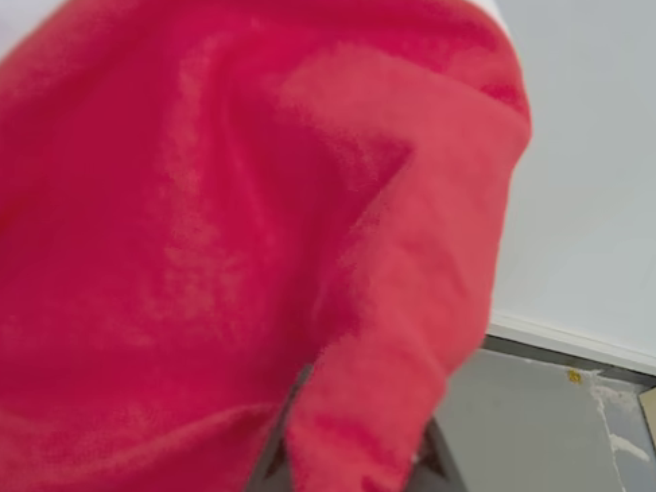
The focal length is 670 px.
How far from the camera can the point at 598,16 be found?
41.7 centimetres

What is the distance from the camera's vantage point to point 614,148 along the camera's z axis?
49.5 centimetres

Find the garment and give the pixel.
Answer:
(24, 336)

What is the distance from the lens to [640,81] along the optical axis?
1.486ft

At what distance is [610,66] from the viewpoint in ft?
1.46

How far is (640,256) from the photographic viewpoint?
593 millimetres

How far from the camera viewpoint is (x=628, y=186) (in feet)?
1.72

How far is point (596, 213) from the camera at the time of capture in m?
0.55

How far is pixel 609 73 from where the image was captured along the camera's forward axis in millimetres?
447
